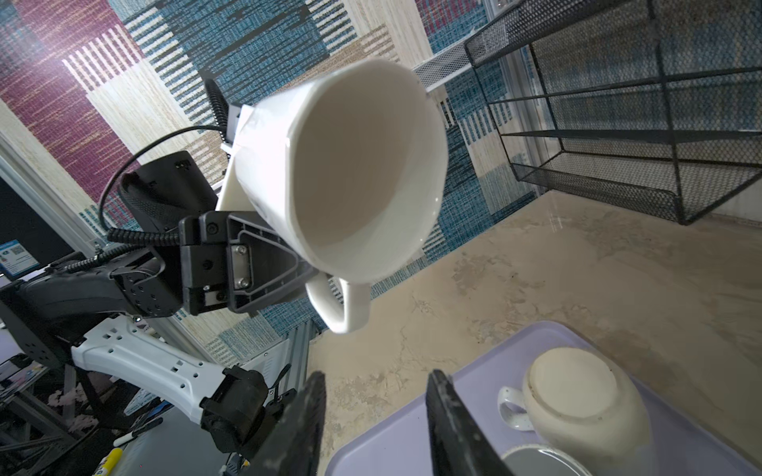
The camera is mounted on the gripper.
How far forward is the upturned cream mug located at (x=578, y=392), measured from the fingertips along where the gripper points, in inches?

3.1 in

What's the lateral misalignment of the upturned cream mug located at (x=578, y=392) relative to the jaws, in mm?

168 mm to the right

